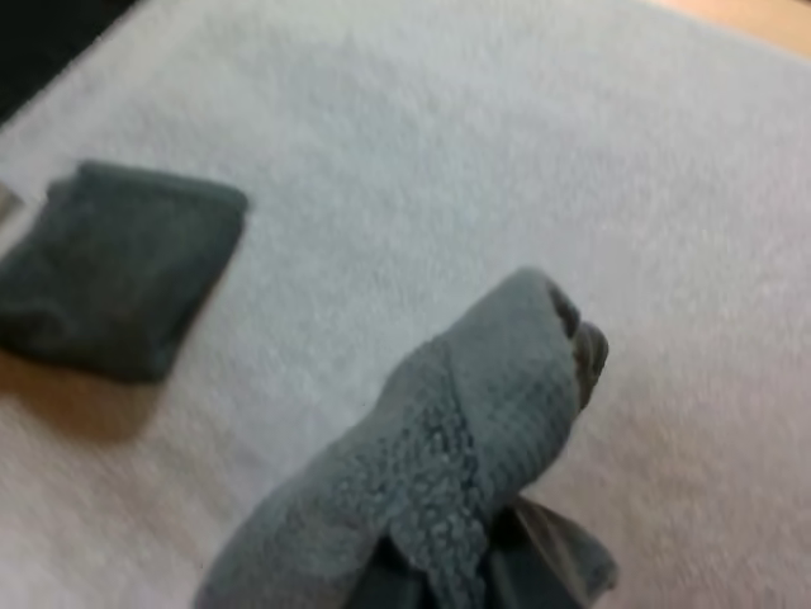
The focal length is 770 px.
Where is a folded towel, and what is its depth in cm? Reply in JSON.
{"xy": [121, 286], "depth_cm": 47.2}
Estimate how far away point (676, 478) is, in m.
0.42
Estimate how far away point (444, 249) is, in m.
0.49
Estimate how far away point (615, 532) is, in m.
0.42
